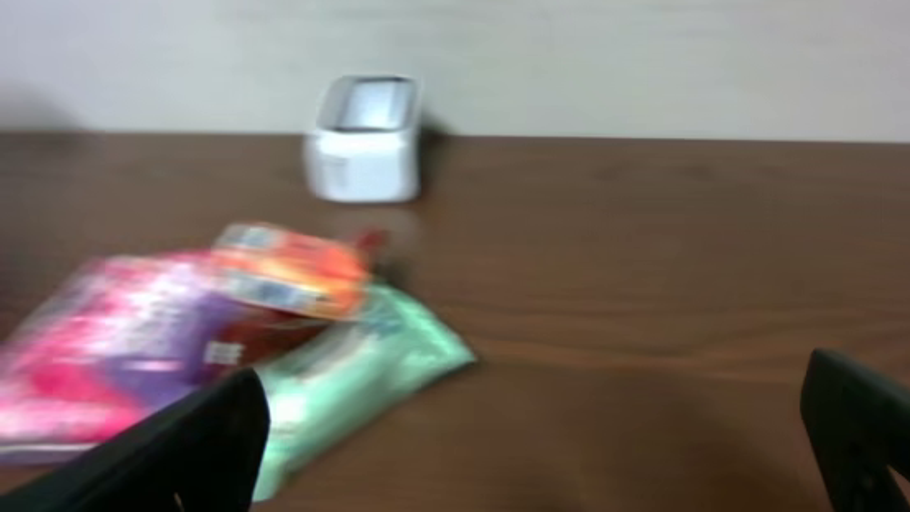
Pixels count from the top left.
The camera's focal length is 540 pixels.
Switching sharp focus from the green packet seen at (356, 372) to the scanner, should the focus distance move farther or nearer?
Farther

With two side-by-side cameras at this spot, which would have the smaller pixel offset between views: the green packet seen at (356, 372) or the scanner?
The scanner

